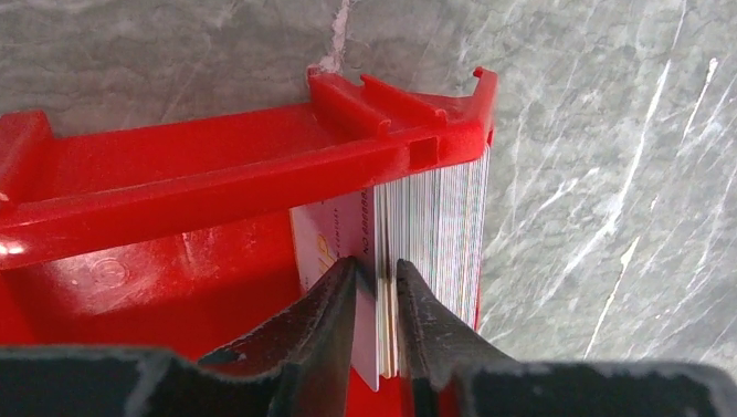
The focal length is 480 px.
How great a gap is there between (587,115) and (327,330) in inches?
7.81

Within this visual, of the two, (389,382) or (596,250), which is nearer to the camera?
(389,382)

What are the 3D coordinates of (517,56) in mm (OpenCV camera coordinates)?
(65, -66, 204)

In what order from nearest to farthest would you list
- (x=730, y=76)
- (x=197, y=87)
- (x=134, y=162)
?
(x=134, y=162)
(x=197, y=87)
(x=730, y=76)

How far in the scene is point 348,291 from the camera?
0.12m

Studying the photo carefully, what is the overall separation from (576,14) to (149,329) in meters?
0.22

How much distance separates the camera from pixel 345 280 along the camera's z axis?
12.3 centimetres

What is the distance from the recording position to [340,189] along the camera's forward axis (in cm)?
10.5

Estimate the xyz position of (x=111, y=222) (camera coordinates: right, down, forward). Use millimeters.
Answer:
(-46, 3, 88)

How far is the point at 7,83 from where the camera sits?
0.14 metres

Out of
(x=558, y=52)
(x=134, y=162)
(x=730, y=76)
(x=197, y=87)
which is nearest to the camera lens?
(x=134, y=162)

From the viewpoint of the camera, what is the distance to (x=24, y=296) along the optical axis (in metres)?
0.16

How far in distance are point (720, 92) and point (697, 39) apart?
0.05 meters

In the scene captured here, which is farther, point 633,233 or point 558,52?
point 633,233

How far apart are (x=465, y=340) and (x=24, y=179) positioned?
9.8 cm

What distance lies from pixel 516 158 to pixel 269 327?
0.560ft

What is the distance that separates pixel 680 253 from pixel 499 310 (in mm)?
160

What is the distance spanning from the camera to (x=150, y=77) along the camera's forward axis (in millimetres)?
154

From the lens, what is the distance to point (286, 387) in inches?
2.33

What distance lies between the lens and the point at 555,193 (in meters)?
0.25

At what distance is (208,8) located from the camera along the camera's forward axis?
15.2cm

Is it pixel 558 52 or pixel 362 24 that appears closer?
pixel 362 24

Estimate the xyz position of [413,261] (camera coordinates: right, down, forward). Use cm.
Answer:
(1.4, 1.6, 14.5)
